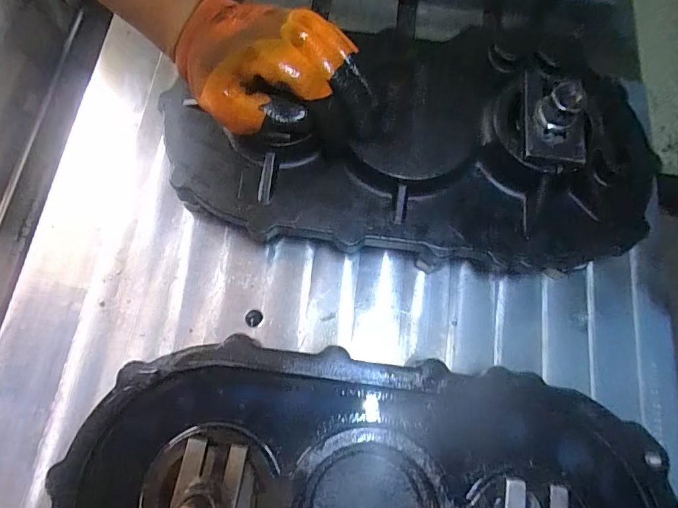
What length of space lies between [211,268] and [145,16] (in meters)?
0.192

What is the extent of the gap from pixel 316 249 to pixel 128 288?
0.161 metres

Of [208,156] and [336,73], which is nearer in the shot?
[336,73]

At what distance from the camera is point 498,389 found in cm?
31.4

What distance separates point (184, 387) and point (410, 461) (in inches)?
6.53

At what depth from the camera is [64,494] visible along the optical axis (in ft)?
0.927

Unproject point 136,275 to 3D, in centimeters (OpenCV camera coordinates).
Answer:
(-17.1, 1.8, 37.1)

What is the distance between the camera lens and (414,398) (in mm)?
312

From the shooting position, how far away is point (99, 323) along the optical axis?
1.183ft

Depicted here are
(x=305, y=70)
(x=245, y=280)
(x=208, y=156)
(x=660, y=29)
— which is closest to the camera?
(x=305, y=70)

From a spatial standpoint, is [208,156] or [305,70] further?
[208,156]

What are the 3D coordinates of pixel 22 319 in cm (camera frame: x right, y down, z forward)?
(-27.7, 5.7, 38.4)

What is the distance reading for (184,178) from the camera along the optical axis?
1.147 ft

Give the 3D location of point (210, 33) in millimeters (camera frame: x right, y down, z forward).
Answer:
(-90, -156, 309)

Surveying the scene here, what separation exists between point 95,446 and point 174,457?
5.3 cm

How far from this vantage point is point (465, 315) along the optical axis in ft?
1.242

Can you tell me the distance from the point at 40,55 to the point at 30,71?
3.7cm

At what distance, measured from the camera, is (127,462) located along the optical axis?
29.2 cm

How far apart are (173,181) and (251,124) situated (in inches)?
3.49

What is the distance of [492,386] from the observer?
31.5 cm

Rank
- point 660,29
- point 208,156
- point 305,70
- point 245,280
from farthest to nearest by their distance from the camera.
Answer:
point 660,29, point 245,280, point 208,156, point 305,70

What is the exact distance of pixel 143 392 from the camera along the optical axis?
30.3cm

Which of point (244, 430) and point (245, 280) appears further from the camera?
point (245, 280)
